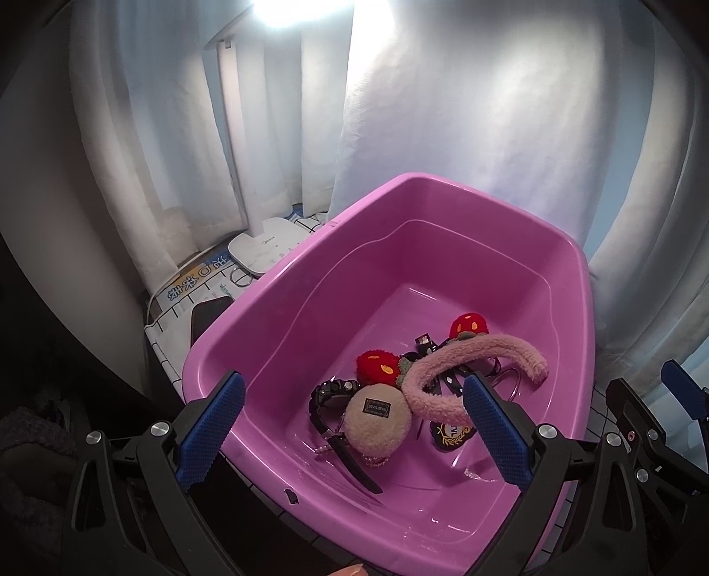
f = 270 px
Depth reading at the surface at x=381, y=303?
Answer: 40.6 cm.
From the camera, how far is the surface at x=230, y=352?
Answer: 17.5 cm.
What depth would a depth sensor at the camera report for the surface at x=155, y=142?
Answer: 31.2 cm.
